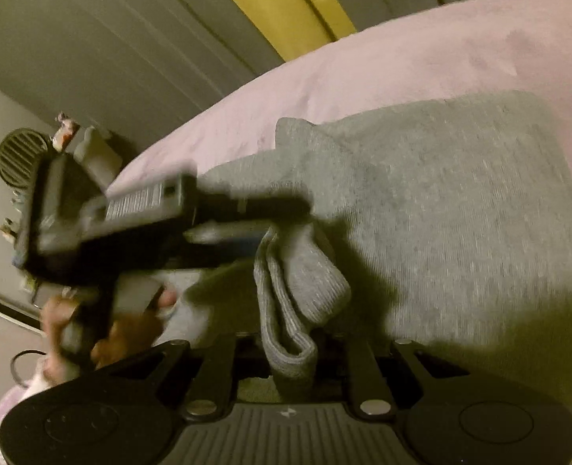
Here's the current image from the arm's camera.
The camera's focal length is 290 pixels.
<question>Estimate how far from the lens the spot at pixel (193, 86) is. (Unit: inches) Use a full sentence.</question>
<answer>The distance between the lens and the spot at pixel (193, 86) is 48 in.</answer>
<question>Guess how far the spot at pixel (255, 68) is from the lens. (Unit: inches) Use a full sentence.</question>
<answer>In camera coordinates, the spot at pixel (255, 68) has a depth of 43 in.</answer>
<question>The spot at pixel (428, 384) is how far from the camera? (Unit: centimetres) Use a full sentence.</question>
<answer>The range from the camera to the spot at pixel (428, 384) is 6 cm.</answer>
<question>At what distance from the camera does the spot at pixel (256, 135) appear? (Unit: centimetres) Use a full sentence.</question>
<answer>The camera sees the spot at pixel (256, 135) at a depth of 37 cm.</answer>
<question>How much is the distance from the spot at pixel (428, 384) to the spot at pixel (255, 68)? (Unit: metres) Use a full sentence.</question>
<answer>The distance of the spot at pixel (428, 384) from the spot at pixel (255, 68) is about 1.29 m.</answer>
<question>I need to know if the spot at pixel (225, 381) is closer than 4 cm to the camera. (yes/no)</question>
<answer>No.</answer>
